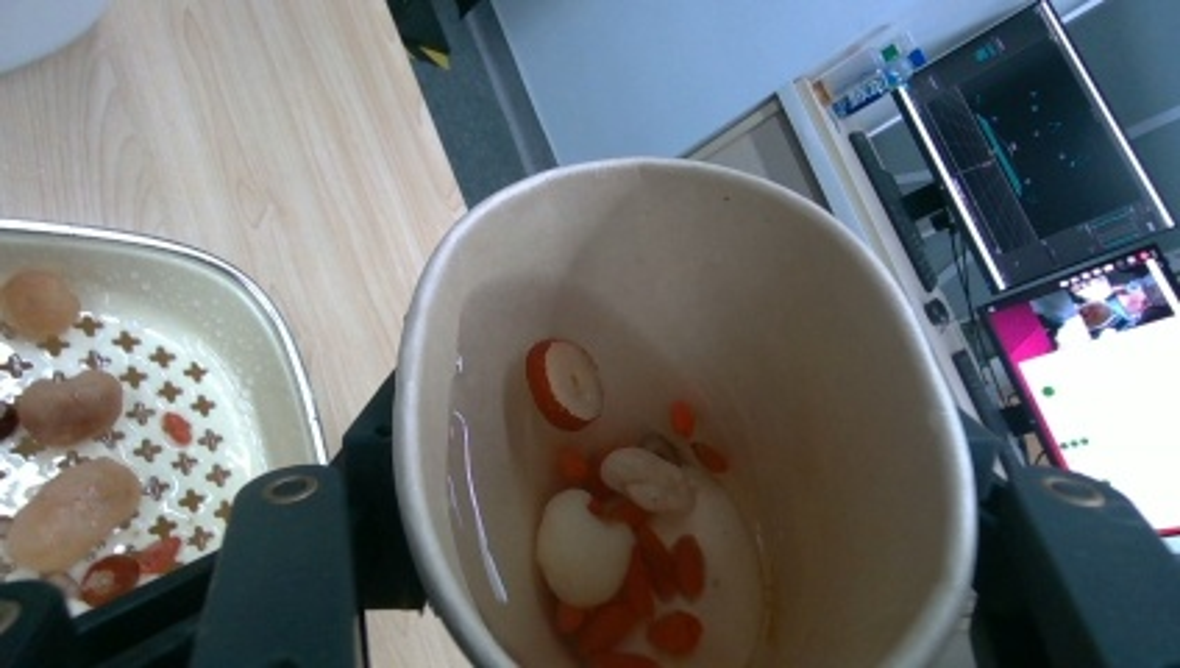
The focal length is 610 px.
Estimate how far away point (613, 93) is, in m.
1.58
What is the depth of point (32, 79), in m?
0.30
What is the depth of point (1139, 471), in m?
1.35
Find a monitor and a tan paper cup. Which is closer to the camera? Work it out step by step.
Monitor: at (1022, 143), depth ~ 143.2 cm
Tan paper cup: at (660, 260), depth ~ 11.2 cm
Compare the depths: 11.2 < 143.2
Closer to the camera: tan paper cup
